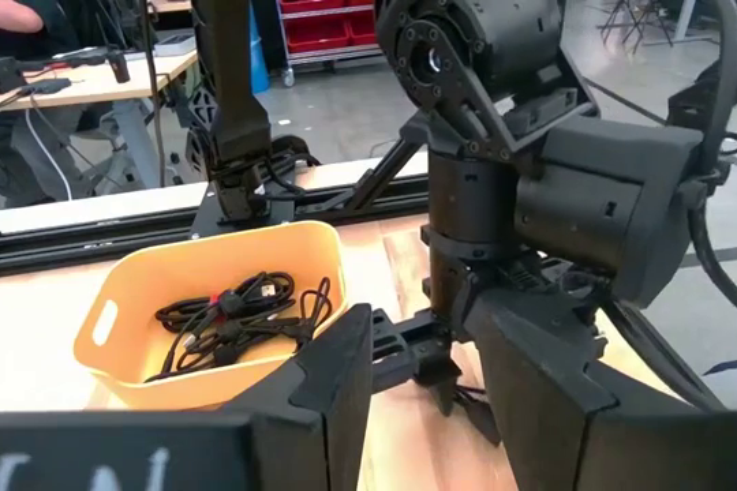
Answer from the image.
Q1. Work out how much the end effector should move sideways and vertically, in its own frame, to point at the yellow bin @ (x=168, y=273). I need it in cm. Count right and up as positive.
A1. [-22.3, -11.0]

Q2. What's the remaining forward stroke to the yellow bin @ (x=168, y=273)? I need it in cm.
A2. 29.2

